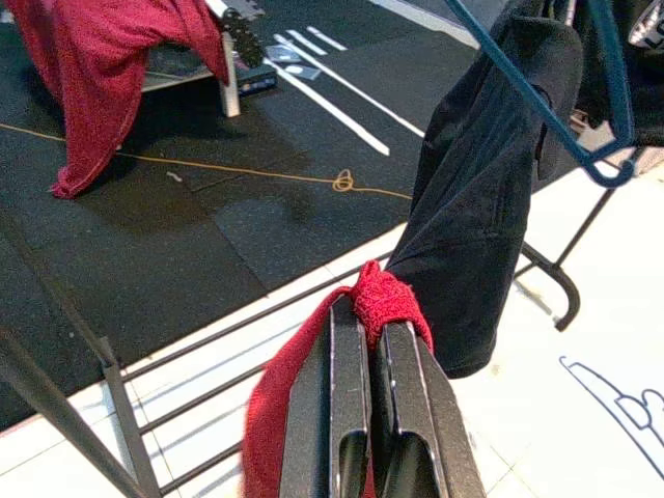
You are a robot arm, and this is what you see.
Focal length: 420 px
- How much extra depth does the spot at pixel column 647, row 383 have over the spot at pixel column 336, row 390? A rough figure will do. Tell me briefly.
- by 97 cm
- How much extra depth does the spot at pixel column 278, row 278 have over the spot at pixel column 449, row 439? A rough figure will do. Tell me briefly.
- by 101 cm
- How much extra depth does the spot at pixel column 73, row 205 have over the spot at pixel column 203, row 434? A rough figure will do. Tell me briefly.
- by 34 cm
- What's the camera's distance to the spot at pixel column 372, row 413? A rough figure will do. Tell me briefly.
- About 8 cm from the camera.
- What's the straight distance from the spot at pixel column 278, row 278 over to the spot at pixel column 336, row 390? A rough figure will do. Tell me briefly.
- 102 cm
